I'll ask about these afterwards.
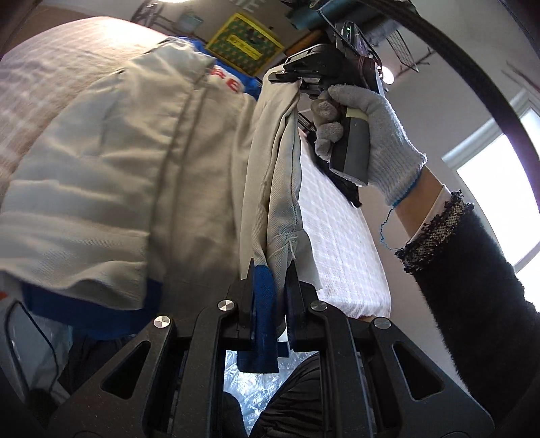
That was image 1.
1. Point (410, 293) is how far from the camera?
0.961 metres
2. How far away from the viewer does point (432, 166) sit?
1.097 metres
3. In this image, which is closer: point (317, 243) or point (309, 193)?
point (317, 243)
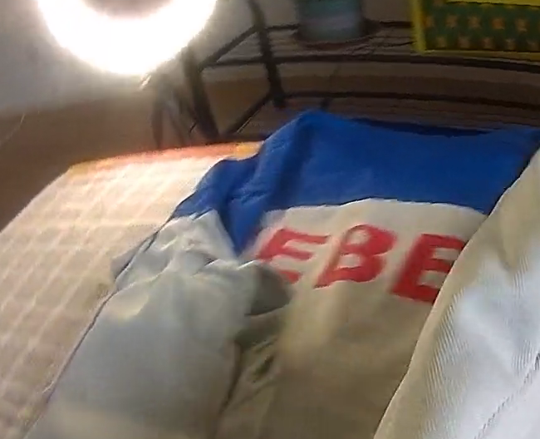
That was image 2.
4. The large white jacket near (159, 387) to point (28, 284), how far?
0.287 metres
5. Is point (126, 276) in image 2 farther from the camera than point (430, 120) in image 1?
no
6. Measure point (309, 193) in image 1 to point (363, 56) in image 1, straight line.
0.317 metres
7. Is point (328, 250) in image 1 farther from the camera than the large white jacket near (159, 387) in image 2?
yes
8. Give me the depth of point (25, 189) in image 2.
1.503 metres
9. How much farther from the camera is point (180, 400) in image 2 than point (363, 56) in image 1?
0.111 metres
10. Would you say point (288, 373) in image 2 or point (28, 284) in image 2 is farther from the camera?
point (28, 284) in image 2
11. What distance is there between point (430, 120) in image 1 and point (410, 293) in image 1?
1.314 metres
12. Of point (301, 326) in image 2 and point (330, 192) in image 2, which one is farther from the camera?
point (330, 192) in image 2
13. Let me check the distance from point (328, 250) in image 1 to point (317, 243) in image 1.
0.040 metres
